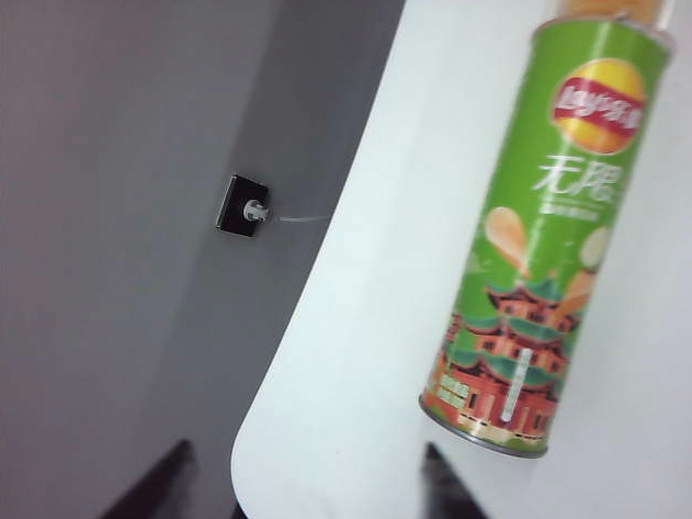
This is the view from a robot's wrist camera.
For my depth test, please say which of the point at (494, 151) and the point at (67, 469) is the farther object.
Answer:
The point at (67, 469)
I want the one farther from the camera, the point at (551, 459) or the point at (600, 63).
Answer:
The point at (551, 459)
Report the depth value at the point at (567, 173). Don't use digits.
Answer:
Two hundred thirty-two millimetres
